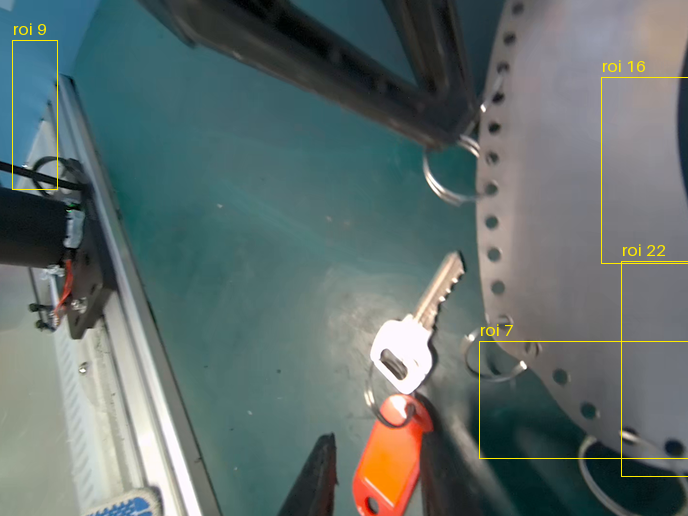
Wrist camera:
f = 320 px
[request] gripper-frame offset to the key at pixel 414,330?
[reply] right: 16 mm, up: 12 mm and forward: 37 mm
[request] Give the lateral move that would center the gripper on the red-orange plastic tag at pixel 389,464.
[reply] right: 7 mm
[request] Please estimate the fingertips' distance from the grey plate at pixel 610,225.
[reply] approximately 94 mm
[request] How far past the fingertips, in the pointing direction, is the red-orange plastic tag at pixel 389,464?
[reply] approximately 11 mm
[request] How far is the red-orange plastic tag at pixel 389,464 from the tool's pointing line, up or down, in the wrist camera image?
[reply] down: 24 mm
